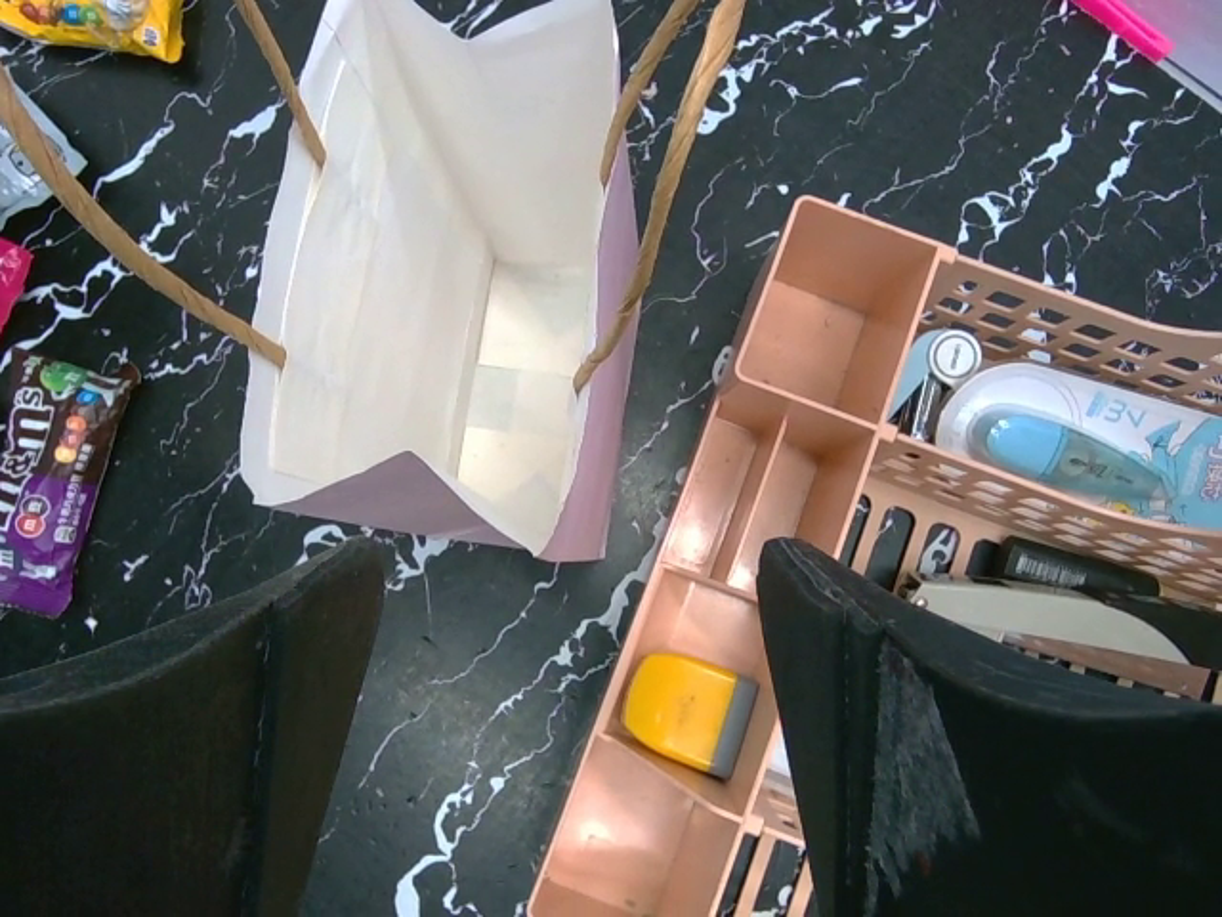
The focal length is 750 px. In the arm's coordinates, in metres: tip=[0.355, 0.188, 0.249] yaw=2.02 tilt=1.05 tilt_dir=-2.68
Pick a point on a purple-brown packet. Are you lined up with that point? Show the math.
Purple-brown packet: at (65, 409)
Going straight down, the gripper lands at: (598, 576)
Error right in the image: about -0.261 m
Error up in the image: about 0.081 m
Image right, in the arm's axes = (cos(yaw), sin(yaw)) = (cos(2.02), sin(2.02)) = (-0.434, 0.901)
Image up, in the arm's axes = (-sin(yaw), cos(yaw)) = (-0.901, -0.434)
Move = error right * image right + error up * image up = -0.261 * (-0.434, 0.901) + 0.081 * (-0.901, -0.434) = (0.040, -0.270) m
Target = tip + move = (0.355, 0.188) + (0.040, -0.270) = (0.395, -0.082) m
Length of the move = sqrt(0.040^2 + (-0.270)^2) = 0.273 m
Lined up (within 0.02 m)? 0.273 >= 0.02, so no
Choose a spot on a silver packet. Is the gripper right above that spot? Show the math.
Silver packet: at (23, 190)
Going straight down, the gripper lands at: (598, 576)
Error right in the image: about -0.295 m
Error up in the image: about 0.197 m
Image right, in the arm's axes = (cos(yaw), sin(yaw)) = (cos(2.02), sin(2.02)) = (-0.434, 0.901)
Image up, in the arm's axes = (-sin(yaw), cos(yaw)) = (-0.901, -0.434)
Move = error right * image right + error up * image up = -0.295 * (-0.434, 0.901) + 0.197 * (-0.901, -0.434) = (-0.049, -0.351) m
Target = tip + move = (0.355, 0.188) + (-0.049, -0.351) = (0.306, -0.163) m
Length of the move = sqrt((-0.049)^2 + (-0.351)^2) = 0.354 m
Lined up (within 0.02 m)? 0.354 >= 0.02, so no
